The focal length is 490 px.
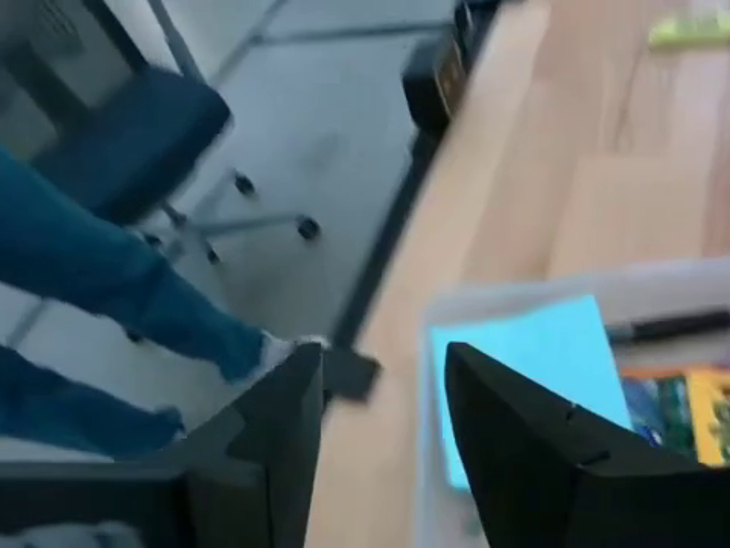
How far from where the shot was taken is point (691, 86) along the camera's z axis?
0.323 metres

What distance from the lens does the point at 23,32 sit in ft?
3.666

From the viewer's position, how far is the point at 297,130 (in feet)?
6.139

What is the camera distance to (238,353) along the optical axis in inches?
42.34

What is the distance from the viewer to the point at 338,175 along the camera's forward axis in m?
1.652

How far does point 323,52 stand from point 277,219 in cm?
103.2

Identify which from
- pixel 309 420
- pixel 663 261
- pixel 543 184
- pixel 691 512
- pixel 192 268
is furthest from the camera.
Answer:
pixel 192 268

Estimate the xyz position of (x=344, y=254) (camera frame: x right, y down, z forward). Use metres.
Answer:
(-0.063, -0.055, 1.445)

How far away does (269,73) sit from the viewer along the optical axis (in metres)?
2.181

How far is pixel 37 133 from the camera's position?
1213 millimetres

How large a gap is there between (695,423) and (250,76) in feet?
7.712

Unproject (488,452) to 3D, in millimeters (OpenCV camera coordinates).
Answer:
(21, 30, 84)

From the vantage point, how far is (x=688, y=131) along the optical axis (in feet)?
0.997

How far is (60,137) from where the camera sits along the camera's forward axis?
1.238 meters

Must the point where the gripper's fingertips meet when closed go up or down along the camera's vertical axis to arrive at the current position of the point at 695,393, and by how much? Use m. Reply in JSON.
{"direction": "down", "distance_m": 0.023}

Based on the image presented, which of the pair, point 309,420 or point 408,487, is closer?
point 309,420

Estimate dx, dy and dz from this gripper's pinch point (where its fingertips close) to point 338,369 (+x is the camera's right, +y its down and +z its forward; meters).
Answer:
(-0.019, 0.034, 0.168)

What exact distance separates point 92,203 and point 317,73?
4.288ft

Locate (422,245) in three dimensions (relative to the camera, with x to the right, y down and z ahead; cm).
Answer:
(3.5, -1.8, 31.6)

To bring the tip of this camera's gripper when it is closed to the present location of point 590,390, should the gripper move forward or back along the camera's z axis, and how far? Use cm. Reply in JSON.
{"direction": "forward", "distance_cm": 10.3}

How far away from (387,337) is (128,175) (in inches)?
37.20

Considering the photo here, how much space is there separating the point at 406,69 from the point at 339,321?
17.9 cm

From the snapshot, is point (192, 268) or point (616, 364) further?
point (192, 268)

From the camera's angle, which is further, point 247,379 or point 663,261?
point 247,379

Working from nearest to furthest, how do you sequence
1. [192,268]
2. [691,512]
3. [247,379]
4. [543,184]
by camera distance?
[691,512] < [543,184] < [247,379] < [192,268]

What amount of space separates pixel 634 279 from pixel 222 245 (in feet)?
4.992

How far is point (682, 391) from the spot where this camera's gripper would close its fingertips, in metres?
0.139
